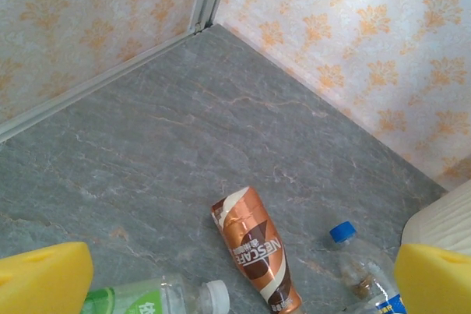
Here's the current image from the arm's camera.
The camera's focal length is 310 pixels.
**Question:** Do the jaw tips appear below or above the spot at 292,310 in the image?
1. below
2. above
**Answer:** 2. above

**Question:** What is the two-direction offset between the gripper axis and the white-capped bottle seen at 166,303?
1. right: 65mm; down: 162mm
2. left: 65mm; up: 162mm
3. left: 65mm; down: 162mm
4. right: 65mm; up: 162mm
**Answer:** 3. left: 65mm; down: 162mm

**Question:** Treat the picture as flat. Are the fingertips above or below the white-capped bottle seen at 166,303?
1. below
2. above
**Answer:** 2. above

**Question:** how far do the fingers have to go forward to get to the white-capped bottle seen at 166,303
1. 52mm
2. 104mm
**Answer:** 2. 104mm

